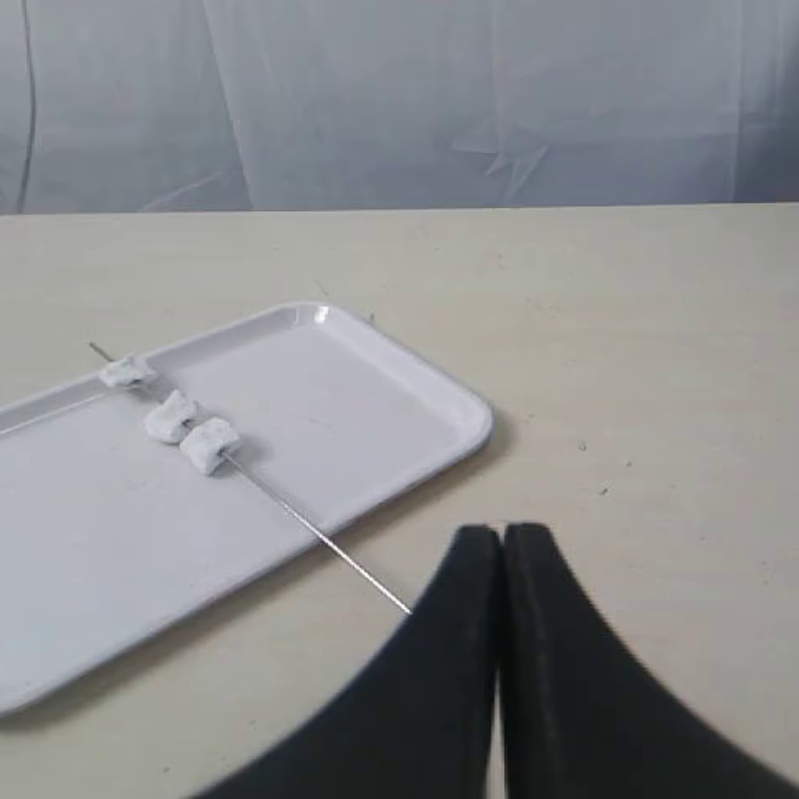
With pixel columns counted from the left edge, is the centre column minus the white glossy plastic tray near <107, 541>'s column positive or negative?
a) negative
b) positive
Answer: b
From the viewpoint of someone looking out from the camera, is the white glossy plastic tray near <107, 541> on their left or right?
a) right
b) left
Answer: b
